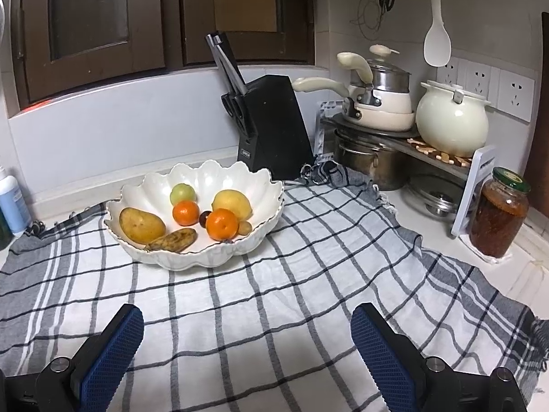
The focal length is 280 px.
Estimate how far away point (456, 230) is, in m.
0.389
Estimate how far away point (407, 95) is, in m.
0.486
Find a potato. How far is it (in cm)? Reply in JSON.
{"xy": [141, 227], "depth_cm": 39.6}
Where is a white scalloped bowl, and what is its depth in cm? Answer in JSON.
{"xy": [151, 196], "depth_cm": 50.4}
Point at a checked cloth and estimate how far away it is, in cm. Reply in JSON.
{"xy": [246, 397], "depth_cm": 22.9}
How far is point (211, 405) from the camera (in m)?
0.221
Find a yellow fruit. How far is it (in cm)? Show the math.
Location: (234, 200)
Edge pixels: (215, 196), (252, 211)
Span in pixels = sqrt((252 - 215)^2 + (211 - 196)^2) = 40 px
Physical span: about 6.4 cm
Distance = focal length * physical span / span in pixels = 280 * 6.4 / 40 = 44.8 cm
